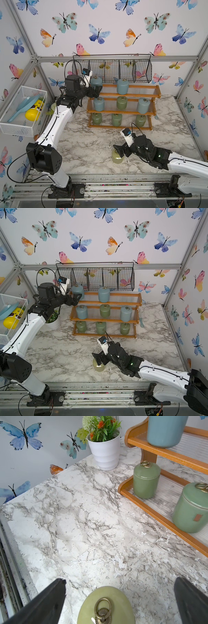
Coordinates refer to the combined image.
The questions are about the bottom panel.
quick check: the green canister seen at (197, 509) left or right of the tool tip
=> Right
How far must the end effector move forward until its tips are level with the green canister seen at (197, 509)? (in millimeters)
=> 155 millimeters
